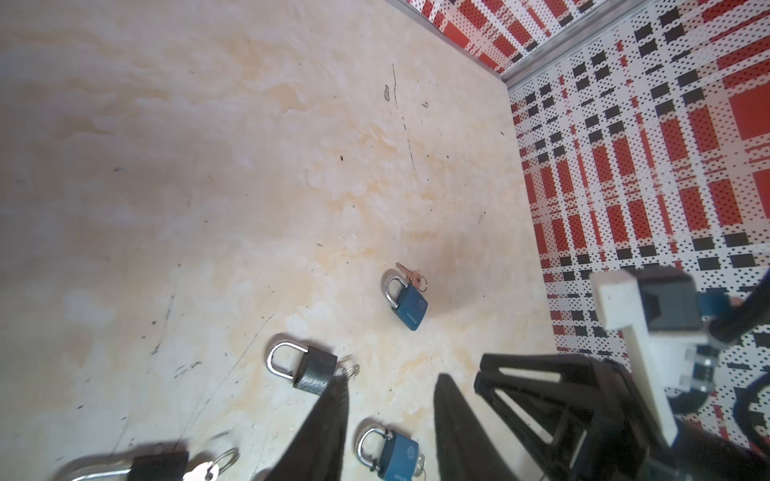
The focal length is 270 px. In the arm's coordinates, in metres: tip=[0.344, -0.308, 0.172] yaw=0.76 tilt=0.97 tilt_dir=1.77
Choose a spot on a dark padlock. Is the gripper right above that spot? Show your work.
Dark padlock: at (317, 369)
Spot straight below the gripper: (262, 359)
Error right in the picture ≈ 0.042 m
Error up in the picture ≈ -0.010 m
Picture right, in the arm's axes = (cos(yaw), sin(yaw)) = (cos(0.76), sin(0.76)) = (0.725, 0.689)
Picture up, in the arm's axes = (-sin(yaw), cos(yaw)) = (-0.689, 0.725)
Move = error right · picture right + error up · picture up = 0.042 · (0.725, 0.689) + (-0.010) · (-0.689, 0.725) = (0.037, 0.022) m
Target = tip + move = (0.344, -0.308) + (0.037, 0.022) = (0.381, -0.286) m
Distance to move = √(0.037² + 0.022²) = 0.043 m
Lined up (within 0.02 m)? 0.043 ≥ 0.02, so no
